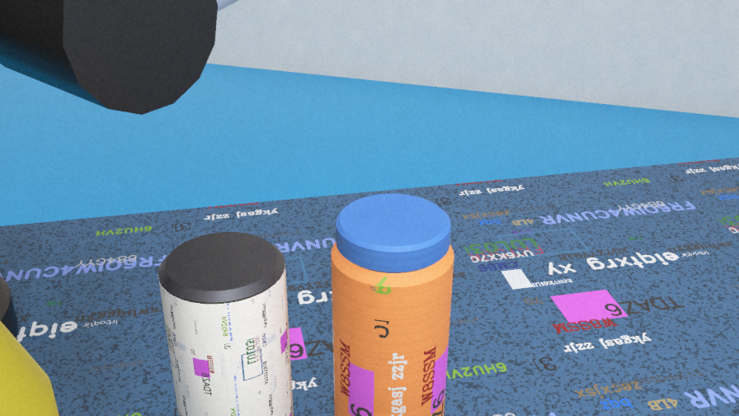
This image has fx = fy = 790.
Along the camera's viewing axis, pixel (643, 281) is 620 mm out.
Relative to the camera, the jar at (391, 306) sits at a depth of 383 mm.
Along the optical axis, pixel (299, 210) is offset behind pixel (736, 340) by 163 mm.
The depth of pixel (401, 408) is 414 mm.
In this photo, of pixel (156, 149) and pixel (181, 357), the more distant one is pixel (156, 149).
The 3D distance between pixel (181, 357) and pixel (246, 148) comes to 2394 mm.
